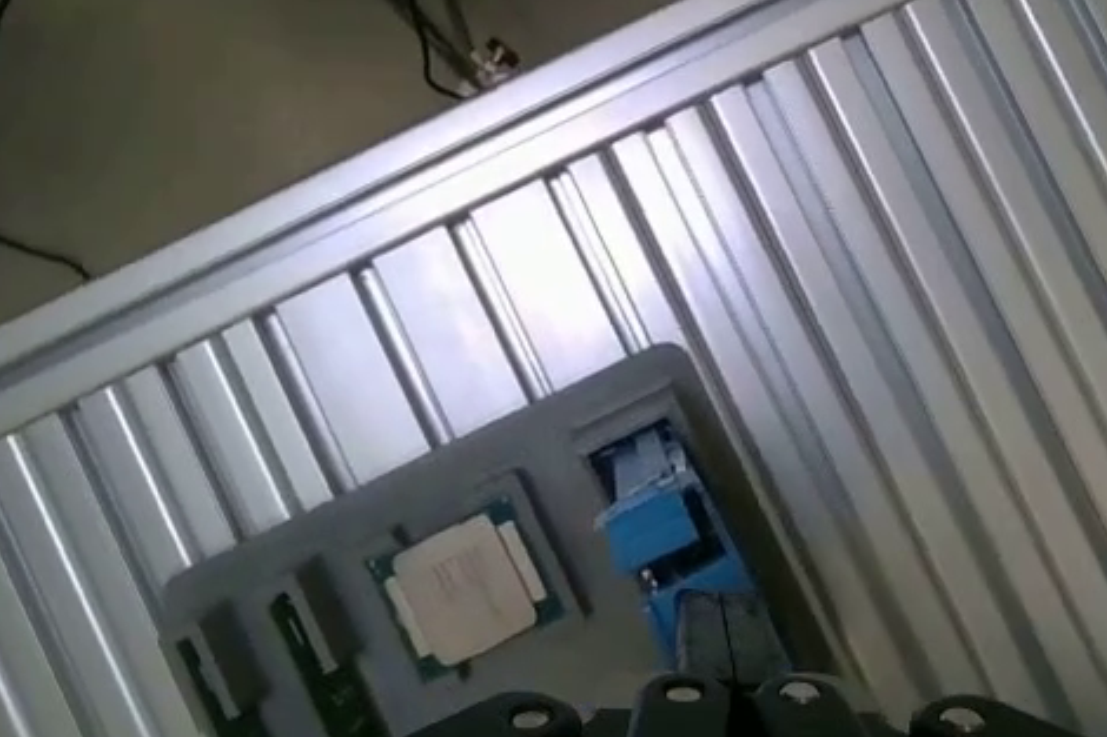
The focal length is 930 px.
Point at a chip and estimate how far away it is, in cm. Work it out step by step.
Pixel: (460, 592)
Endpoints: (399, 623), (530, 558)
Span in the image = sqrt((530 - 399)^2 + (623 - 558)^2) = 146 px
Real span ≈ 4.9 cm
Depth = focal length * real span / span in the image = 930 * 4.9 / 146 = 31.2 cm
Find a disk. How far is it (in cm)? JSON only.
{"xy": [653, 521], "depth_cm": 17.4}
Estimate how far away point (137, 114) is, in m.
1.190
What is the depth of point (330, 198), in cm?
33.7
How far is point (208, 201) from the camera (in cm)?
118.6
